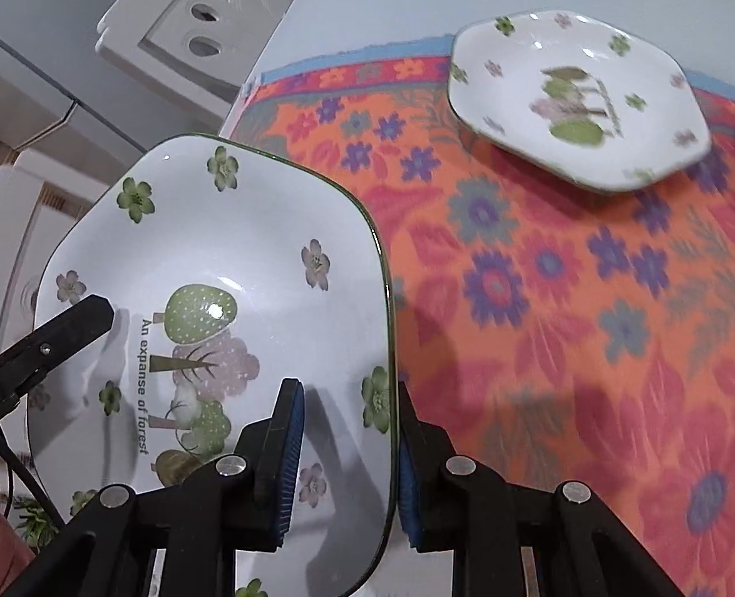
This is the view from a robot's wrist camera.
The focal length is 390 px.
Query: The surface at (x=557, y=181) is how far from the camera, in meters? Number only.
Result: 0.216
Query: Out of the surface at (x=260, y=465) and the surface at (x=523, y=125), which one is the farther away?
Result: surface at (x=523, y=125)
Query: Ranking the smaller white flowered plate @ (x=574, y=100) and the floral mat @ (x=611, y=339) by distance from the camera, which comes out farther?
Result: smaller white flowered plate
Query: How far does the camera sit from the surface at (x=423, y=62), in meters? Number only.
Result: 0.287
Query: Give me the range from the camera to the surface at (x=51, y=362). In meters, please. Number only.
Result: 0.118
Query: Camera-wise, the surface at (x=361, y=131) or the surface at (x=295, y=236), which is closer?
Result: surface at (x=295, y=236)
Query: Distance from the floral mat @ (x=611, y=339) to the surface at (x=423, y=62), in meters? Number only.
Result: 0.262
